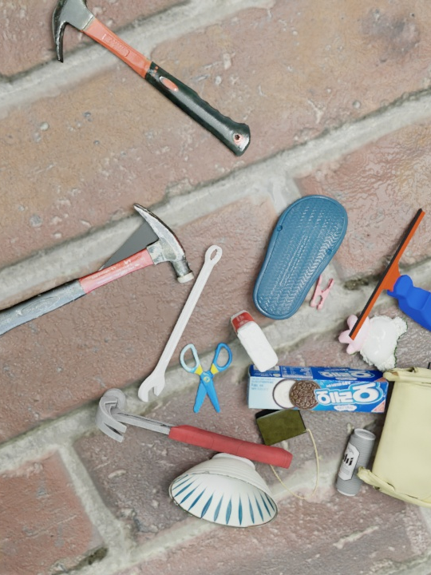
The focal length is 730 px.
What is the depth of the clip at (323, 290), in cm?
118.3
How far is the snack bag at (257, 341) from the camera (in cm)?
113.5
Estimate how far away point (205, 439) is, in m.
1.133
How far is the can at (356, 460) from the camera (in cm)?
123.4
